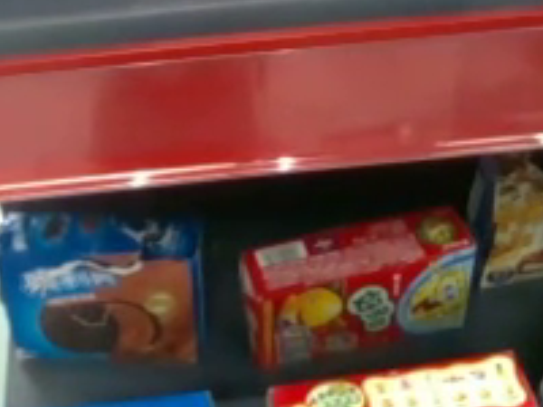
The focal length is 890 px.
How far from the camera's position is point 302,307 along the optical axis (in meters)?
0.59

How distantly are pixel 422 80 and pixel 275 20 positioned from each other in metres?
0.04

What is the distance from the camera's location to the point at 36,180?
0.830ft

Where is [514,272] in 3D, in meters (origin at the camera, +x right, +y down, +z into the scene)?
(0.178, 0.051, 0.676)

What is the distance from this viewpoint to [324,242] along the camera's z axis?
59.9 cm

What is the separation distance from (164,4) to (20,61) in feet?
0.14

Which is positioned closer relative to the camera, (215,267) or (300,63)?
(300,63)

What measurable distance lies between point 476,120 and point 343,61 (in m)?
0.04

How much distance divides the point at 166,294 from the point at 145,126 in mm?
360

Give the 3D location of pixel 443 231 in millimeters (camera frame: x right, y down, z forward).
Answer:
(113, 19, 606)

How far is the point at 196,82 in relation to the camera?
0.24m

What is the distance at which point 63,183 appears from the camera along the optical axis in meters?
0.26

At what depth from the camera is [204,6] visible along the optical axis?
0.24 metres

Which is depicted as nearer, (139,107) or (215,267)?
(139,107)

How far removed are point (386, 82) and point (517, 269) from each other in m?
0.46

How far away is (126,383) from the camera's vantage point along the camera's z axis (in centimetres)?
62.3

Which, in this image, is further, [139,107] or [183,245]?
[183,245]

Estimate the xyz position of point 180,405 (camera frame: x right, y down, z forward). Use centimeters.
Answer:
(-5.3, 11.7, 51.1)

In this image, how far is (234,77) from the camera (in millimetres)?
245

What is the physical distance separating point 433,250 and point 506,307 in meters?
0.11

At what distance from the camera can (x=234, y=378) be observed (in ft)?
2.06
